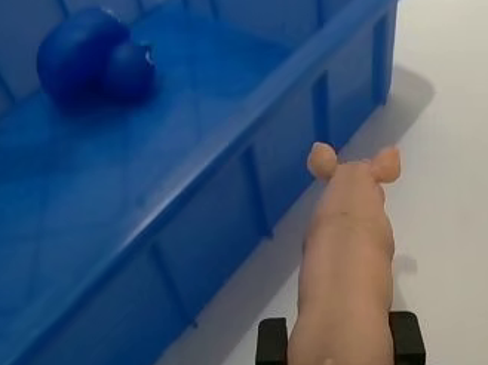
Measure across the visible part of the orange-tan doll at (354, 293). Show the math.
True span: about 2.7 cm
Edge pixels: (299, 290), (394, 296)
Span in the image = sqrt((394 - 299)^2 + (296 - 290)^2) = 95 px
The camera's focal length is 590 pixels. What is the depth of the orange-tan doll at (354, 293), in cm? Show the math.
Depth = focal length * true span / span in the image = 590 * 2.7 / 95 = 16.8 cm
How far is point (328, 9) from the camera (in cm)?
28.7
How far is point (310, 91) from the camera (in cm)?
21.7
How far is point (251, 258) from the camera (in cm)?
23.3
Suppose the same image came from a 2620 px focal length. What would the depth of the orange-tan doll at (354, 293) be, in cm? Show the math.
Depth = focal length * true span / span in the image = 2620 * 2.7 / 95 = 74.5 cm
